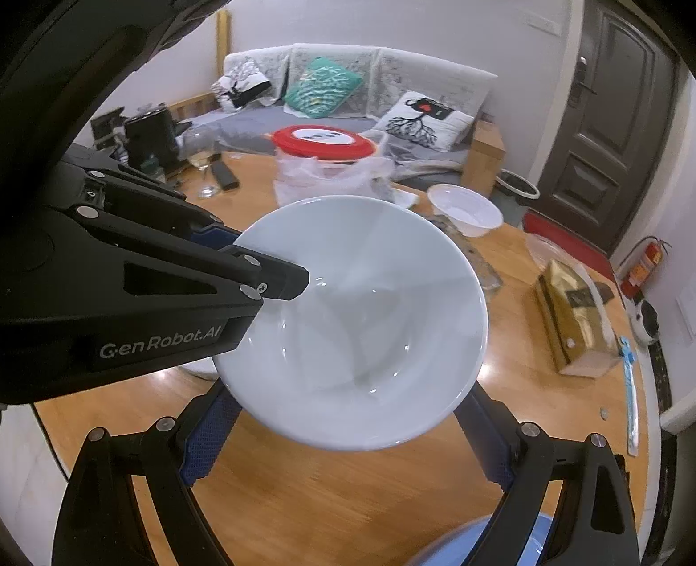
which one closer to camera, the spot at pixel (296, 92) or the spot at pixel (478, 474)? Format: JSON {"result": "spot at pixel (478, 474)"}
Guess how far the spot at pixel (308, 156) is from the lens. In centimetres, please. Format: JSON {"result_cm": 35.8}
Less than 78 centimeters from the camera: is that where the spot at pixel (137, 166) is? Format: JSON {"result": true}
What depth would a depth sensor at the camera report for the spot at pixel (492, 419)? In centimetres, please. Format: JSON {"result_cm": 7.3}
